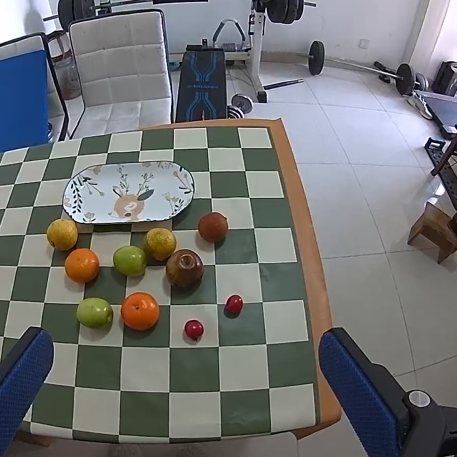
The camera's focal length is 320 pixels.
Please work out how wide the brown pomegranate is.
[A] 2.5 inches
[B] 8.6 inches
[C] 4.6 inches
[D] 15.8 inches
A
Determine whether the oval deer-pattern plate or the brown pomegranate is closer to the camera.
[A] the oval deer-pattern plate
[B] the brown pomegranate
B
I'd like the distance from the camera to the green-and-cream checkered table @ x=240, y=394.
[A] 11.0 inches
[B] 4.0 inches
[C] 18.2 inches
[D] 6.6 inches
C
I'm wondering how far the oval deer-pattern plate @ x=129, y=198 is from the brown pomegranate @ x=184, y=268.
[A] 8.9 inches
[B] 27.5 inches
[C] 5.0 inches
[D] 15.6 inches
A
